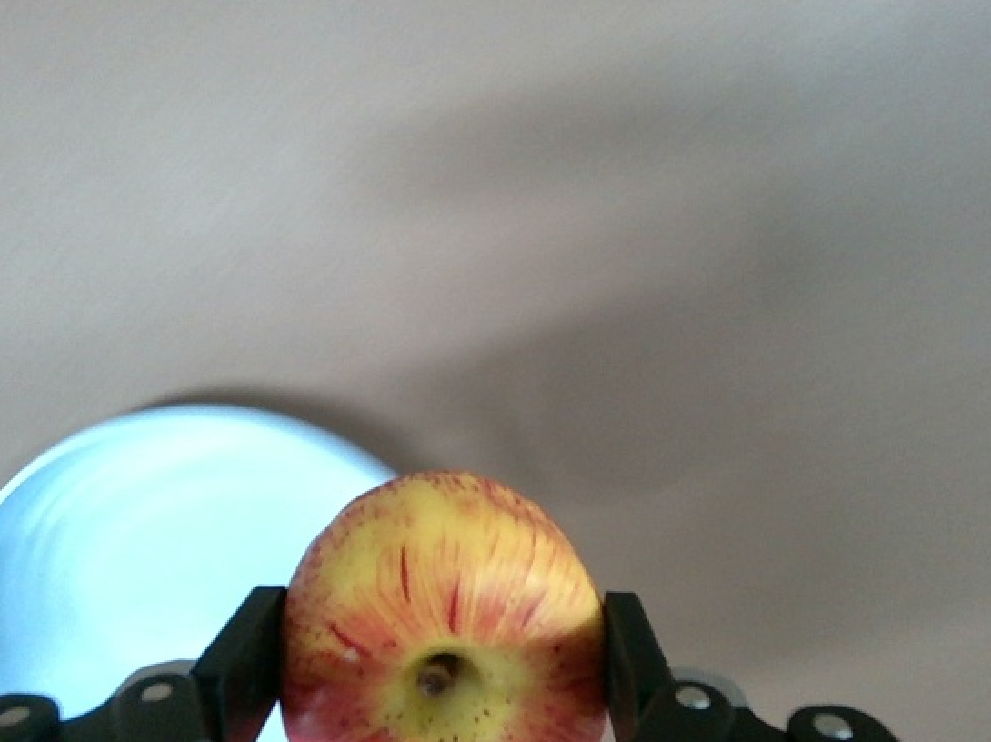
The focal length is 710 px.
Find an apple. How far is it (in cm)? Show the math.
Position in the image: (444, 624)
Opposite edges: (282, 639), (602, 639)
Span in pixels = 602 - 282 = 320 px
Real span ≈ 6.2 cm
Distance from the camera = focal length × real span / span in pixels = 710 × 6.2 / 320 = 13.8 cm
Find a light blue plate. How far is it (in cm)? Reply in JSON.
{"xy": [113, 557], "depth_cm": 28.4}
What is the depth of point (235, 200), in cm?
25.3
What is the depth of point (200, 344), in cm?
26.6
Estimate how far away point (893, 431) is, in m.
0.295
